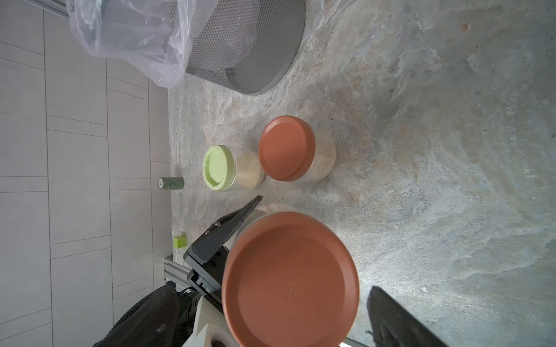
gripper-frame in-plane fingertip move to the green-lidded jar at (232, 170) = Left 3 inches, down 2 inches
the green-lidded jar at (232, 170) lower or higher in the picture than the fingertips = Higher
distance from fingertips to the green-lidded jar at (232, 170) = 11 inches
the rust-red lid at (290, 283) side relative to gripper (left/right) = Right
